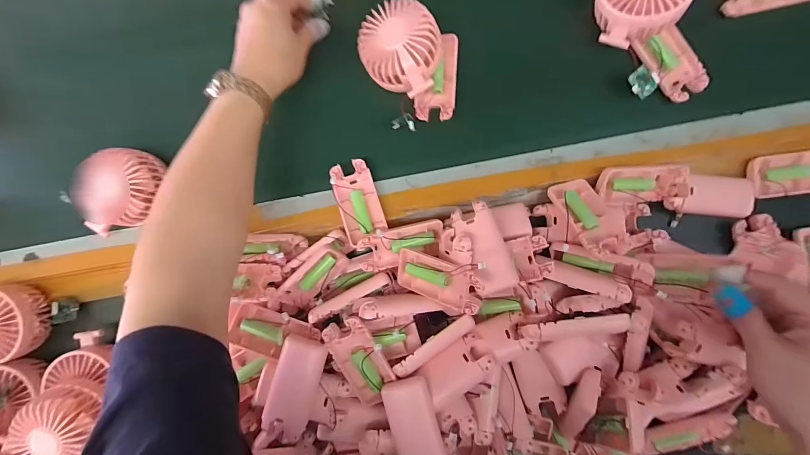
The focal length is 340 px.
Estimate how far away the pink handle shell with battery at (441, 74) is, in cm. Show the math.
Edge pixels: (445, 33), (439, 120)
Real span ≈ 10.0 cm
Span in pixels = √((445 - 439)² + (120 - 33)²) = 87 px
Depth = focal length · real span / span in pixels = 340 · 10.0 / 87 = 39.1 cm
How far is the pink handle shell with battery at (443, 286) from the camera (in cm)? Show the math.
Edge pixels: (396, 275), (480, 300)
Real span ≈ 9.0 cm
Span in pixels = √((480 - 396)² + (300 - 275)²) = 88 px
Depth = focal length · real span / span in pixels = 340 · 9.0 / 88 = 34.8 cm
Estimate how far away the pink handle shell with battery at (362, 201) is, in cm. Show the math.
Edge pixels: (336, 164), (361, 239)
Real span ≈ 8.9 cm
Span in pixels = √((361 - 336)² + (239 - 164)²) = 79 px
Depth = focal length · real span / span in pixels = 340 · 8.9 / 79 = 38.3 cm
